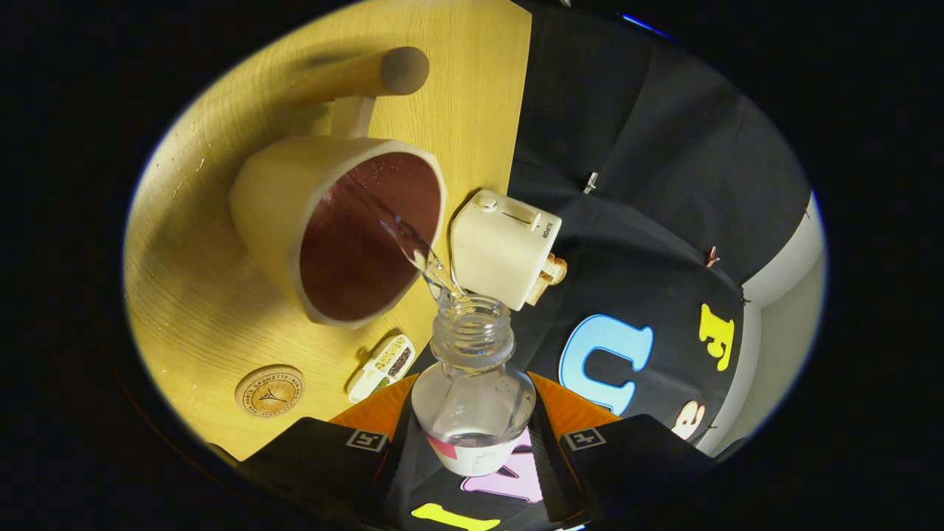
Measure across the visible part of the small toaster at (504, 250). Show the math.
Actual size ≈ 16.5 cm
Endpoints: (450, 231), (546, 266)
Apparent size = sqrt((546 - 450)^2 + (266 - 231)^2) = 102 px
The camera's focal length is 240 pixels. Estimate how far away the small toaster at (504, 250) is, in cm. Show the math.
Depth = focal length * actual size / apparent size = 240 * 16.5 / 102 = 38.8 cm
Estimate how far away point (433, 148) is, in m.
0.26
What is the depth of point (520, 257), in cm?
35.5
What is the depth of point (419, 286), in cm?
40.0
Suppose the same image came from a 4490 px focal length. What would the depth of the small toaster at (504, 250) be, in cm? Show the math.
Depth = focal length * actual size / apparent size = 4490 * 16.5 / 102 = 726.3 cm
